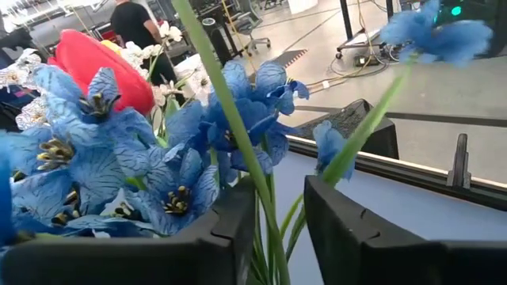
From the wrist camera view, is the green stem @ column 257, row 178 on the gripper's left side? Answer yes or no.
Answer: Yes.
